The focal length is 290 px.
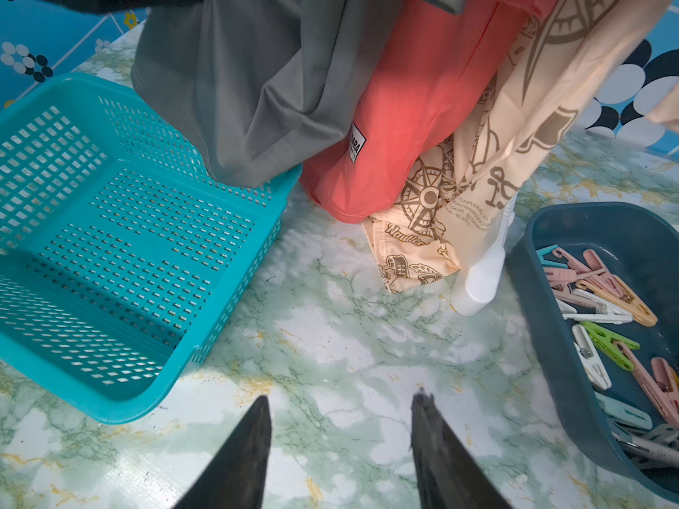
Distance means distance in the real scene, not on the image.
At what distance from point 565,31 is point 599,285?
0.315 meters

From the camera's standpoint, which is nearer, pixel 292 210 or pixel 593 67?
pixel 593 67

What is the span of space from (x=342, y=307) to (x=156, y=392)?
0.194m

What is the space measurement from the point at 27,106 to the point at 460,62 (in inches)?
18.27

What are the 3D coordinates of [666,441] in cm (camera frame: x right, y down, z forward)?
(29.9, 16.1, 27.0)

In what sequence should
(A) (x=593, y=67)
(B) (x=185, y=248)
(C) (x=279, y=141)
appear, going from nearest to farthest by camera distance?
(A) (x=593, y=67)
(C) (x=279, y=141)
(B) (x=185, y=248)

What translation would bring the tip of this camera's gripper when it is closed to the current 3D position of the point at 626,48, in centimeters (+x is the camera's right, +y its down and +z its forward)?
(12.0, -12.9, 2.3)

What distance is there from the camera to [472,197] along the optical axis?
212mm

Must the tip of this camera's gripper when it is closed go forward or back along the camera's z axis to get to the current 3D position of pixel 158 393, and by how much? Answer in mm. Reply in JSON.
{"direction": "forward", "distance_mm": 97}

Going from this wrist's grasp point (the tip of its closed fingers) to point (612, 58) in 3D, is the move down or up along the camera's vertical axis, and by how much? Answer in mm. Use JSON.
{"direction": "up", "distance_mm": 127}

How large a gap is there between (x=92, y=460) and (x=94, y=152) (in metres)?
0.353

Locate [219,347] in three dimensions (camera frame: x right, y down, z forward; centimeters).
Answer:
(-13.0, 9.4, 30.6)

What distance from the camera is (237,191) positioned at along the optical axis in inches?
14.79

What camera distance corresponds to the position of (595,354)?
0.998 feet

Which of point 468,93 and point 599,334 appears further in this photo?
point 599,334

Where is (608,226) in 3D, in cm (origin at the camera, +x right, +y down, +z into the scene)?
(32.1, -3.2, 34.7)

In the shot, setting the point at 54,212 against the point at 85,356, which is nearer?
the point at 85,356

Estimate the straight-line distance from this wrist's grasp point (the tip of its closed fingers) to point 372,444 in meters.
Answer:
0.219

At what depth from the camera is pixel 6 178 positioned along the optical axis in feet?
1.039

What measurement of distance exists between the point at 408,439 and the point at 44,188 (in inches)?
19.89

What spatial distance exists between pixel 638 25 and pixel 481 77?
9.0cm

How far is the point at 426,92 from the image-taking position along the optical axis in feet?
0.691

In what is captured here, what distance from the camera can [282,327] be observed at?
12.60 inches

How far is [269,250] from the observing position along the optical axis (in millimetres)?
363

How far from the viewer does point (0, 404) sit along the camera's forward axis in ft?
0.897

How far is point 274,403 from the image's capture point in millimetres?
286

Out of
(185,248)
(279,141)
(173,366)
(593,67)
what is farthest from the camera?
(185,248)
